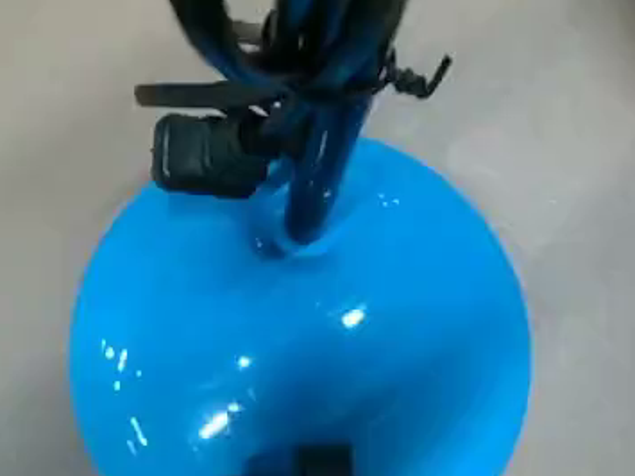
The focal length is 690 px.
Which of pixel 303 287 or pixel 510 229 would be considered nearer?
pixel 303 287

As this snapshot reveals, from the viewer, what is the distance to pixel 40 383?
20.6 cm

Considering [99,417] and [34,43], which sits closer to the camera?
[99,417]

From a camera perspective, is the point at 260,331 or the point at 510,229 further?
the point at 510,229

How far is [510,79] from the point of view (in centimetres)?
24.3

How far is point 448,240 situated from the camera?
21.6 centimetres

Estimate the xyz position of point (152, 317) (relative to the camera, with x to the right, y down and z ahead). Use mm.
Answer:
(-48, 23, 203)

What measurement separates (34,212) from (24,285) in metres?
0.02

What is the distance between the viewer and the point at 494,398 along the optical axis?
204 millimetres

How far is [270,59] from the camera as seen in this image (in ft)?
0.29

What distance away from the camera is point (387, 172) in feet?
0.72

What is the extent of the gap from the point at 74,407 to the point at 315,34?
0.15 metres

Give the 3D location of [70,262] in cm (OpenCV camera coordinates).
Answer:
(-7.6, 0.8, 21.6)

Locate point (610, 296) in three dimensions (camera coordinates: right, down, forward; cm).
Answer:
(9.7, 1.9, 22.6)

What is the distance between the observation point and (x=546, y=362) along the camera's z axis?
0.718 ft

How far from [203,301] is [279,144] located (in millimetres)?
76

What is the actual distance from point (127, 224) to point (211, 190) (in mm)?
48

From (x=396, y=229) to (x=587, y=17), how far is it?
11.1 centimetres

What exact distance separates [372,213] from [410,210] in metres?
0.01

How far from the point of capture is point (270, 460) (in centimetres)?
19.7

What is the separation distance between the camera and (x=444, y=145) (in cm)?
23.5
